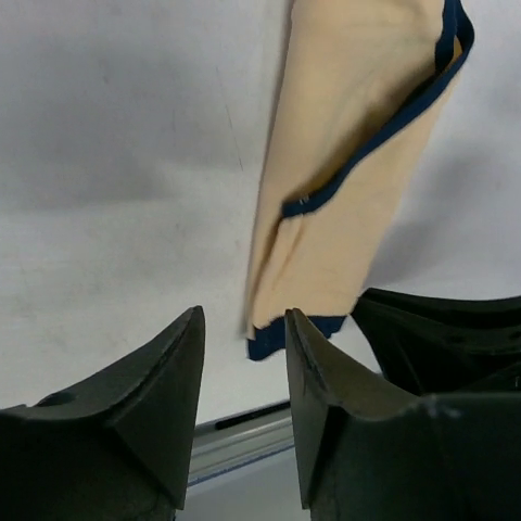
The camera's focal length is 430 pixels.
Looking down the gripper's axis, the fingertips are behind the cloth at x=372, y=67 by 11.1 cm.
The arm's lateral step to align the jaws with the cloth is 5.4 cm to the right.
